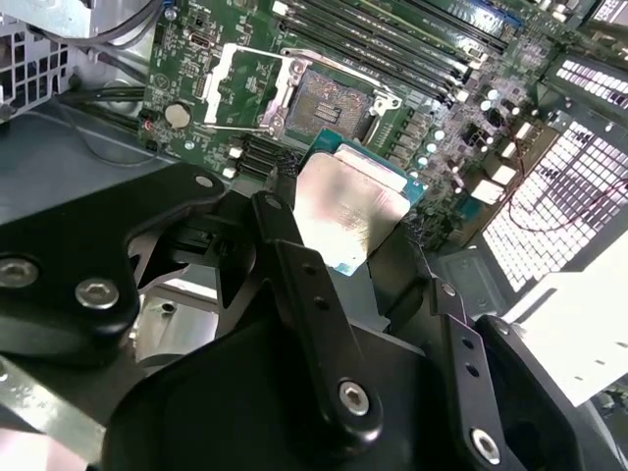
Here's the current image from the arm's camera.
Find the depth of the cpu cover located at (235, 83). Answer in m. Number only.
0.308
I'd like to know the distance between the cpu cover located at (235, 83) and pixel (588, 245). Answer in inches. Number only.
10.7
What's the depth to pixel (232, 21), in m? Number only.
0.283
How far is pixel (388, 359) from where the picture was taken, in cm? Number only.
8.1
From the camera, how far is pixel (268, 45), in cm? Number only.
29.2
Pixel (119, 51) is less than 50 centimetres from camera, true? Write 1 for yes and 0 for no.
1
